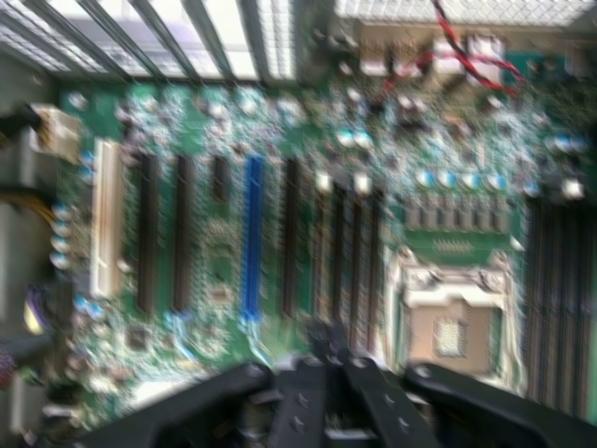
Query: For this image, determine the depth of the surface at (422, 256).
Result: 212 mm.
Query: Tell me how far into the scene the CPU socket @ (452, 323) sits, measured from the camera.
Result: 211 mm.
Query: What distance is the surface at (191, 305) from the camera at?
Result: 213 mm.
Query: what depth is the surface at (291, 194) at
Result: 206 mm.
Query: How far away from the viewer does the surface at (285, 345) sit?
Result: 213 mm.
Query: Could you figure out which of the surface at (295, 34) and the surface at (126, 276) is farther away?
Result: The surface at (126, 276).
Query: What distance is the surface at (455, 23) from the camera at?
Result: 175 mm.
